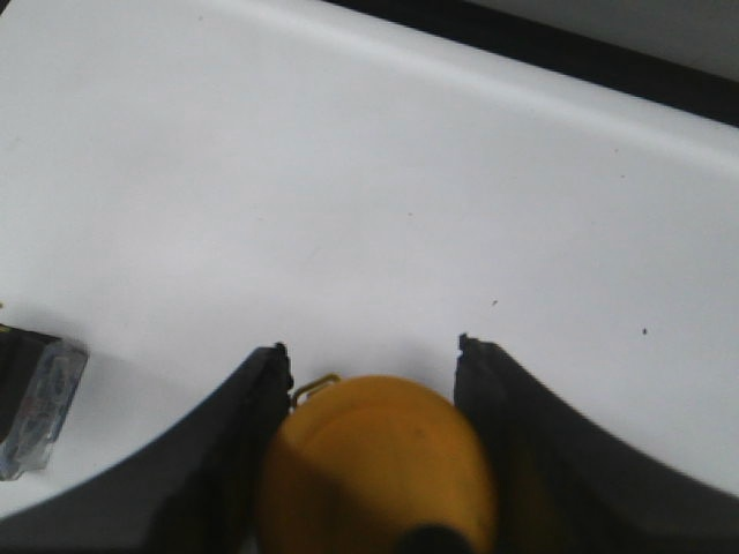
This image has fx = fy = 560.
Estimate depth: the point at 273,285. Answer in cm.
17.4 centimeters

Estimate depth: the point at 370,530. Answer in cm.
8.2 centimeters

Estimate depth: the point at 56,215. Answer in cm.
18.1 centimeters

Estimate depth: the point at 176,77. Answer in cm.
19.8 centimeters

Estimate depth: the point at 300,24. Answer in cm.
20.5 centimeters

